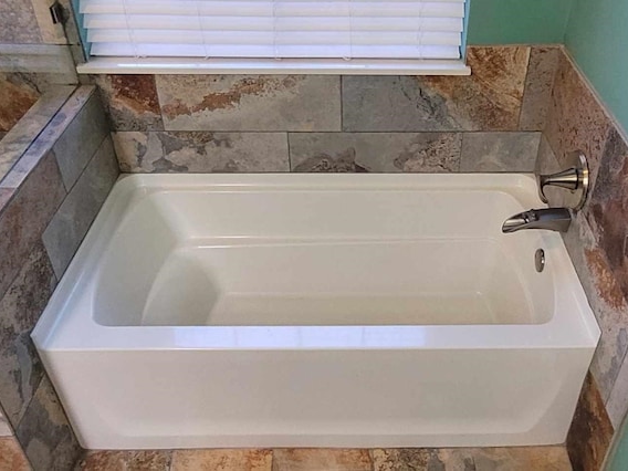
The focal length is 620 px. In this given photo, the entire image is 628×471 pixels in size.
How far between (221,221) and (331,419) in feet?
2.52

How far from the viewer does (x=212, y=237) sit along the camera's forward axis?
205cm

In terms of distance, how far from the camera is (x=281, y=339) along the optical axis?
142 centimetres

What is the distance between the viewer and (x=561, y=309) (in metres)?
1.47

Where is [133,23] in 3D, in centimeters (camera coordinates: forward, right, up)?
(175, -51, 60)

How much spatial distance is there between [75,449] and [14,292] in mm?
516

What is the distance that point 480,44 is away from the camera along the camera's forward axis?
1.72 meters

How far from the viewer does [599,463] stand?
4.62ft

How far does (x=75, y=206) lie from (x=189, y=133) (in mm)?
436

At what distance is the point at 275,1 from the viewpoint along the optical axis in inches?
67.5

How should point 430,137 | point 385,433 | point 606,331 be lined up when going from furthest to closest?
1. point 430,137
2. point 385,433
3. point 606,331

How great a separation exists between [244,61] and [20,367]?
1008 millimetres

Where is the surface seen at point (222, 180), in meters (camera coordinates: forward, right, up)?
(1.98, -0.29, 0.17)

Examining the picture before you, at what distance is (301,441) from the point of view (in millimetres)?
1622

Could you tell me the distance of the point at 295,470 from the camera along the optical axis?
1.58 metres

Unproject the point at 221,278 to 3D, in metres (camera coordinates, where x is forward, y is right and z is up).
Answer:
(2.05, -0.30, -0.14)

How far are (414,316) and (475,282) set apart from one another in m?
0.24

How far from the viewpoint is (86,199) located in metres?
1.73

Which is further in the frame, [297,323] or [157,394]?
[297,323]

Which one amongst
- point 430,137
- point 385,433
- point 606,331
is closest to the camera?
point 606,331

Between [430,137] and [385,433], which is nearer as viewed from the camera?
[385,433]

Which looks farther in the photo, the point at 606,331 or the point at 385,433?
the point at 385,433

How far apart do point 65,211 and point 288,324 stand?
737mm
